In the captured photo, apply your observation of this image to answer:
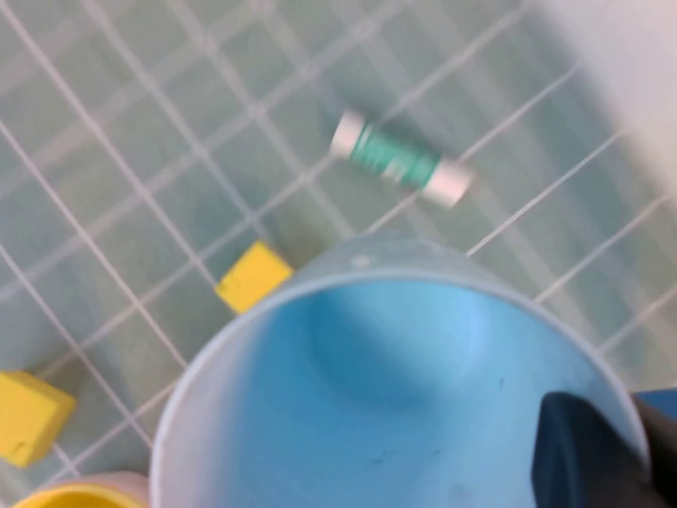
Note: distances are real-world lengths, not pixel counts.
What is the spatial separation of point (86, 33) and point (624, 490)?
407 millimetres

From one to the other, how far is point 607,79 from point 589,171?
0.195ft

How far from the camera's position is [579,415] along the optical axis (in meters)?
0.10

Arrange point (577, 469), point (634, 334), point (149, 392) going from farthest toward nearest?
point (634, 334) → point (149, 392) → point (577, 469)

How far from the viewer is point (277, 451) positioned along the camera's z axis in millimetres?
141

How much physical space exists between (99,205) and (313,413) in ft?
0.91

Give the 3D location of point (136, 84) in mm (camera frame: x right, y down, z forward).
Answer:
(-121, -111, 401)

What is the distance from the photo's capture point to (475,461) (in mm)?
145

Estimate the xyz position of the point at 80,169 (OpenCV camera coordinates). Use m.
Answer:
(-0.152, -0.056, 0.392)

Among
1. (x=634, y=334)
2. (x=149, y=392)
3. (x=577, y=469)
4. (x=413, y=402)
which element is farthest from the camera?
(x=634, y=334)

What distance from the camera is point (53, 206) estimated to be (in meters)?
0.39

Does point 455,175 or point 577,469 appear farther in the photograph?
point 455,175

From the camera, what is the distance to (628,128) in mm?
426

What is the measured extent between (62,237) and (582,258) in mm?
328

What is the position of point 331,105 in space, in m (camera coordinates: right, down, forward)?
(0.000, -0.102, 0.413)

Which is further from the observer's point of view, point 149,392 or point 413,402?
point 149,392

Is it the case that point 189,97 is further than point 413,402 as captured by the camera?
Yes

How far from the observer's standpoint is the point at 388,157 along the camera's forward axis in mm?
408

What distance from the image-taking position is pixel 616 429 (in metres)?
0.10

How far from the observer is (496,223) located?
1.375 ft

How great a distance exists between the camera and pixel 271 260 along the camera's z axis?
1.176ft

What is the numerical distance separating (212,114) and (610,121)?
264 millimetres
